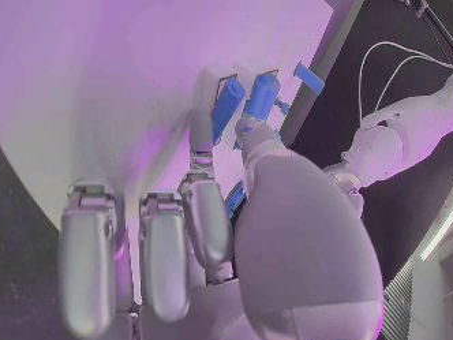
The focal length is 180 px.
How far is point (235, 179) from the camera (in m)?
0.322
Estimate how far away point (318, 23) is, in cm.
22.0
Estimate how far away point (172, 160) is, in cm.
13.6
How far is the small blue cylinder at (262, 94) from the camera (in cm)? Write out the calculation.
True span ≈ 2.0 cm
Edges: (252, 91), (275, 100)
Span in the image = √((275 - 252)² + (100 - 91)²) = 25 px
Distance from the camera = focal length · true span / span in the image = 180 · 2.0 / 25 = 14.4 cm
